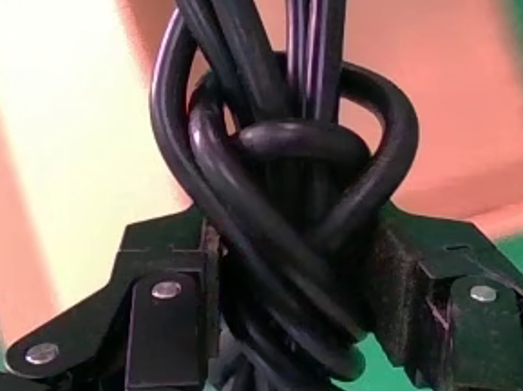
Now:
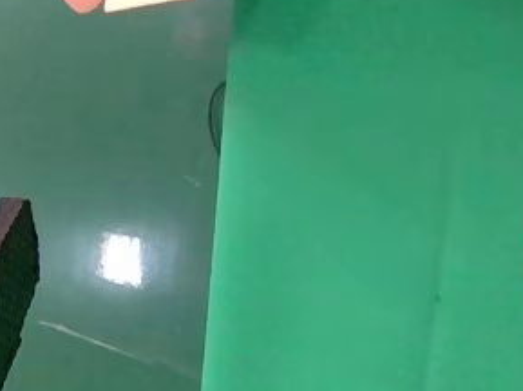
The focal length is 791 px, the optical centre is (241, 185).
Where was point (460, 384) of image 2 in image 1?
out of view
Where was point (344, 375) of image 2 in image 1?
out of view
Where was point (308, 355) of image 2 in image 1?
out of view
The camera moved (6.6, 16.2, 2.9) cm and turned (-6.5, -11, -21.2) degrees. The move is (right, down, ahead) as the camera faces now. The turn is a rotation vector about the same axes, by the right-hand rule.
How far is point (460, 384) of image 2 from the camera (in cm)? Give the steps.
In image 1: out of view, so can't triangulate
Depth by eye ≈ 39.7 cm
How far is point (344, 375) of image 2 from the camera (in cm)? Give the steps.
In image 1: out of view, so can't triangulate
Depth by eye ≈ 43.8 cm
